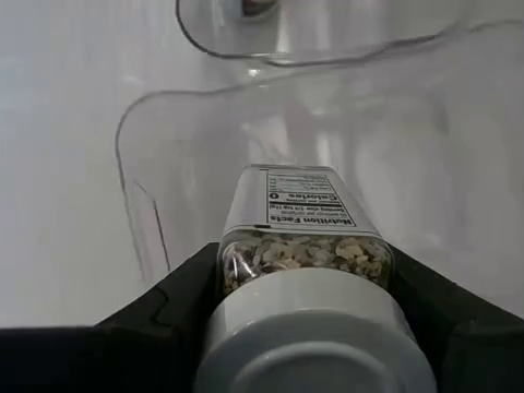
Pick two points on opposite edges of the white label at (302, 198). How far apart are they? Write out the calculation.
True span ≈ 2.2 cm
Opposite edges: (266, 197), (341, 201)
Apparent span = √((341 − 266)² + (201 − 197)²) = 75 px
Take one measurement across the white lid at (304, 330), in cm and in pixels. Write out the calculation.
True span ≈ 3.6 cm
Opposite edges: (209, 330), (408, 330)
Apparent span = 408 − 209 = 199 px
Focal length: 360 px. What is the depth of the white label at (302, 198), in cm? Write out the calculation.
Depth = focal length × true span ÷ apparent span = 360 × 2.2 ÷ 75 = 10.6 cm
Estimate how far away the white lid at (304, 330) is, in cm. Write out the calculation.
Depth = focal length × true span ÷ apparent span = 360 × 3.6 ÷ 199 = 6.5 cm
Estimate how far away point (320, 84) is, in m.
0.308
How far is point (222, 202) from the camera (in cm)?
31.3
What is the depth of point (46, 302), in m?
0.317
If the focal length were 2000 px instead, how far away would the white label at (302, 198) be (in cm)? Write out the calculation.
Depth = focal length × true span ÷ apparent span = 2000 × 2.2 ÷ 75 = 58.7 cm
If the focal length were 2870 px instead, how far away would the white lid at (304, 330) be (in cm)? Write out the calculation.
Depth = focal length × true span ÷ apparent span = 2870 × 3.6 ÷ 199 = 51.9 cm
